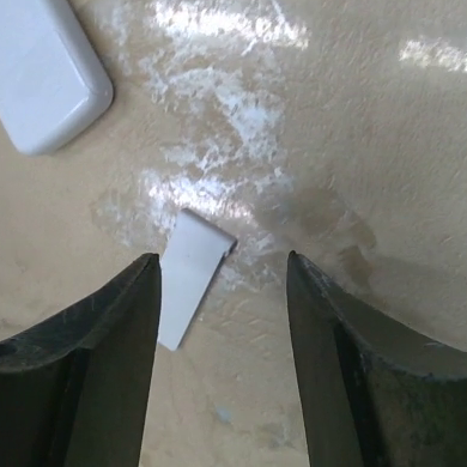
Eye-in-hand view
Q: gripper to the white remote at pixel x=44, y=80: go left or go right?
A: Left.
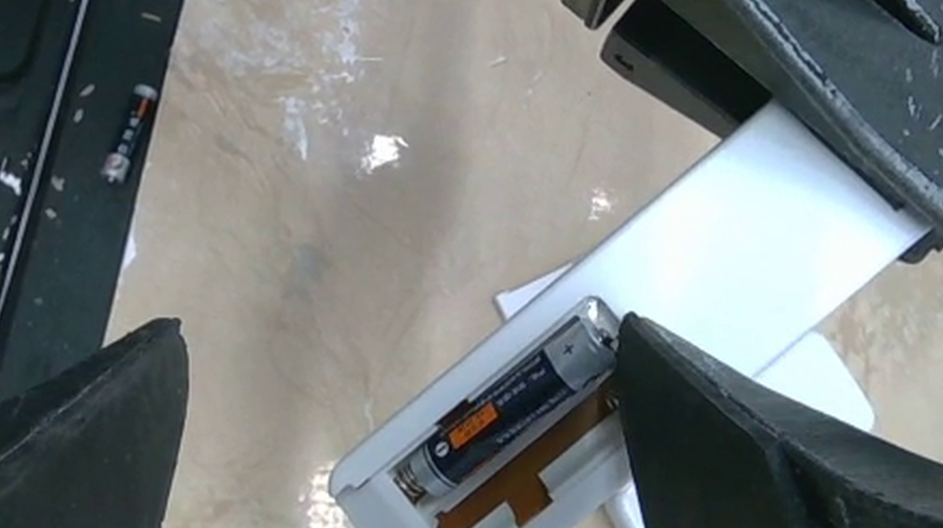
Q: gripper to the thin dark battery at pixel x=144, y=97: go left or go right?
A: Left.
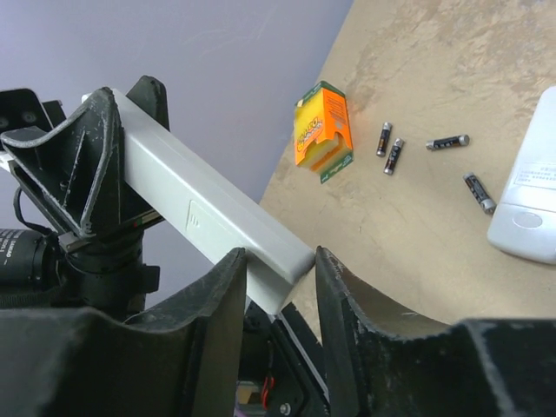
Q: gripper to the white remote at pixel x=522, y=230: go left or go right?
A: Right.
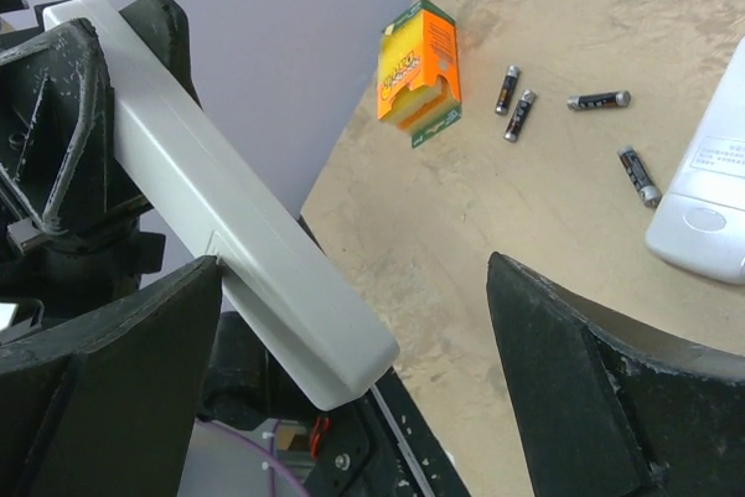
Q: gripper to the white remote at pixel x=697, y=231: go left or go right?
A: Right.
